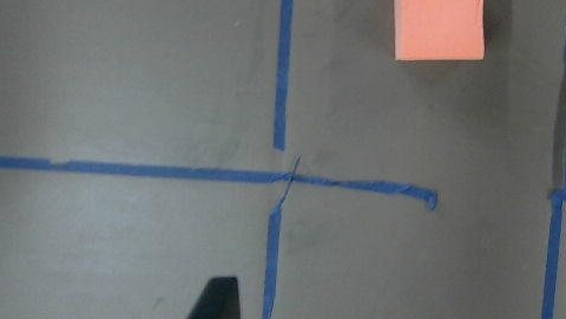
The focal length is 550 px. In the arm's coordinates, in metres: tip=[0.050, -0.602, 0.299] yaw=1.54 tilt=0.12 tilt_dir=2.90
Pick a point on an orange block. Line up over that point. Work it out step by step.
Orange block: at (439, 7)
Spot straight below the gripper: (371, 161)
Gap right in the picture ~ 0.049 m
Gap up in the picture ~ 0.117 m
Picture right, in the arm's axes = (cos(yaw), sin(yaw)) = (cos(1.54), sin(1.54)) = (0.031, 1.000)
Picture up, in the arm's axes = (-sin(yaw), cos(yaw)) = (-1.000, 0.031)
Move = gap right * picture right + gap up * picture up = 0.049 * (0.031, 1.000) + 0.117 * (-1.000, 0.031) = (-0.115, 0.053) m
New position = tip + move = (0.050, -0.602) + (-0.115, 0.053) = (-0.065, -0.549) m
Distance to move = sqrt((-0.115)**2 + 0.053**2) = 0.127 m
Lined up before moving (within 0.02 m)? 0.127 >= 0.02, so no
